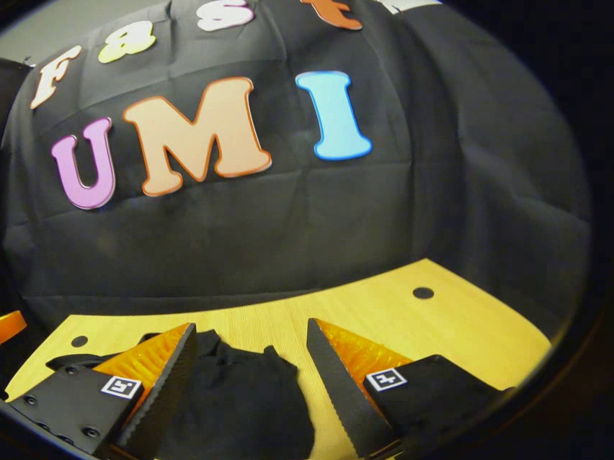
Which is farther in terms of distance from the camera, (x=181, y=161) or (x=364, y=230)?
(x=364, y=230)

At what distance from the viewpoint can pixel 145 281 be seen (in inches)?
23.40

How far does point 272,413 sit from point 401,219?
2.104 feet

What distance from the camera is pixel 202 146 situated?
1.796ft

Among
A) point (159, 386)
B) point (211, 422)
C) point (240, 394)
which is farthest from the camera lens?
point (240, 394)

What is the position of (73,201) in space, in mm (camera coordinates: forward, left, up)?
(487, 734, 128)

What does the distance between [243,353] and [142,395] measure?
1.208 feet

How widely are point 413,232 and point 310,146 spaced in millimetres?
423

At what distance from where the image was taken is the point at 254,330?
0.445 metres

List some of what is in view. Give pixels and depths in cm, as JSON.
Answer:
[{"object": "bench", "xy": [434, 323], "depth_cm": 39.5}]

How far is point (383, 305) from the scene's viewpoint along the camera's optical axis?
1.601 feet

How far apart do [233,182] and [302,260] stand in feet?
1.010

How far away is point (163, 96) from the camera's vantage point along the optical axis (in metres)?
0.483

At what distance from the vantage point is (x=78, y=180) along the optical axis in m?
0.479

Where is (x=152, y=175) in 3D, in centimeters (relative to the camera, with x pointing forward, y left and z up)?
(53.6, 40.9, 18.3)

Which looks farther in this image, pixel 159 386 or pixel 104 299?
pixel 104 299

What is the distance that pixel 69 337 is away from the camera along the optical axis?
308mm

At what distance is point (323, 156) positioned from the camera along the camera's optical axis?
61.2cm
